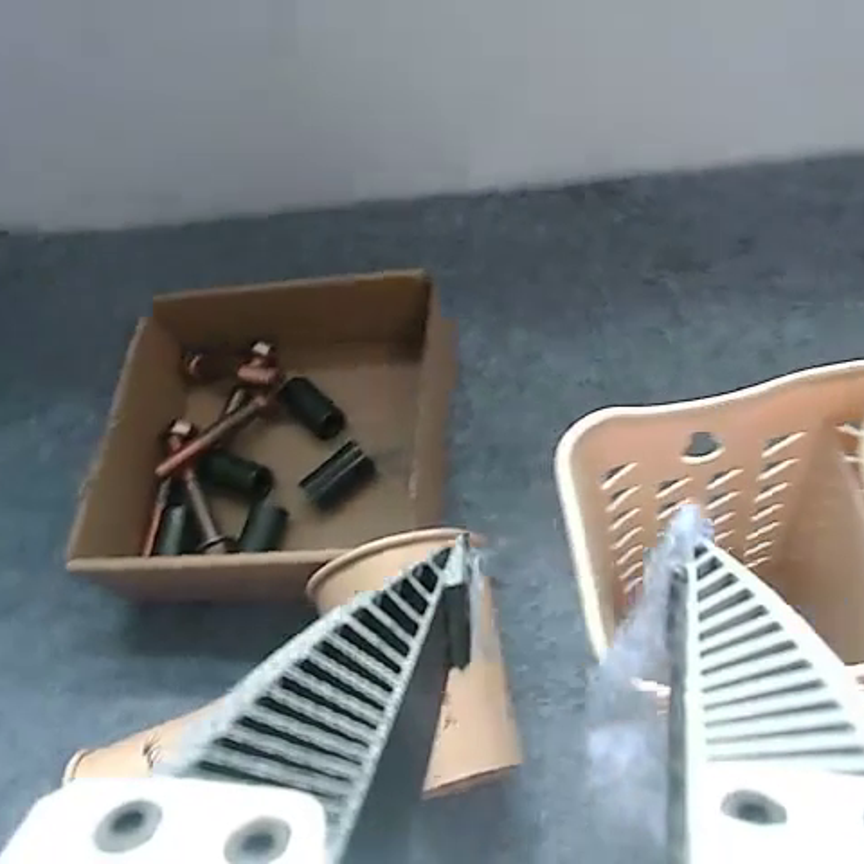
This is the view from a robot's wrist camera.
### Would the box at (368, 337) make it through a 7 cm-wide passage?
no

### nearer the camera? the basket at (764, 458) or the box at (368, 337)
basket

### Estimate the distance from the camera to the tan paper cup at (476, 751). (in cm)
27.7

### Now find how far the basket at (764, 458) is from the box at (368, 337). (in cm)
25.7

